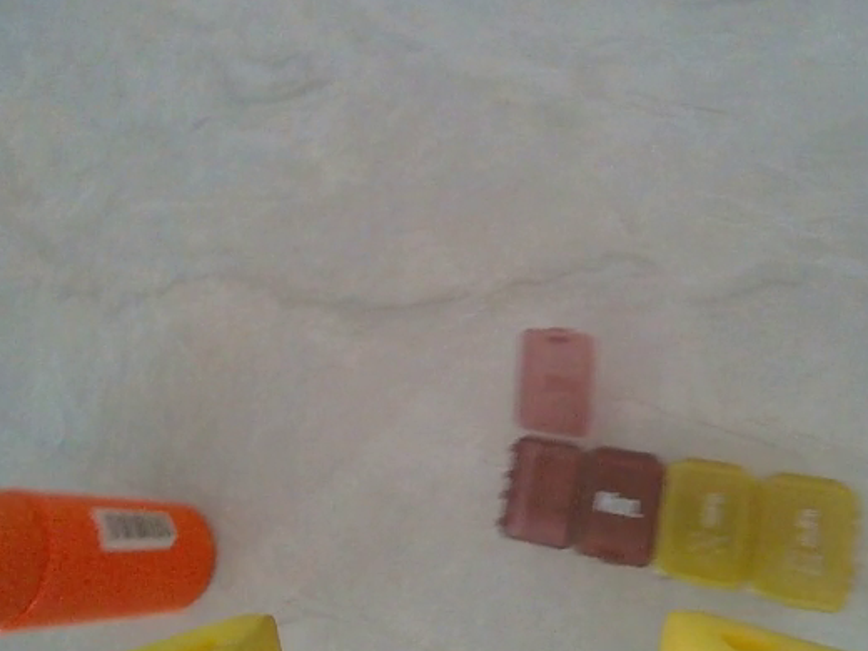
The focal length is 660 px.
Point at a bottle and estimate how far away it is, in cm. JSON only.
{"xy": [20, 558], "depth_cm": 22.0}
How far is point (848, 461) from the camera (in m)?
0.23
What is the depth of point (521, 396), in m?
0.24
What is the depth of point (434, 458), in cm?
28.3
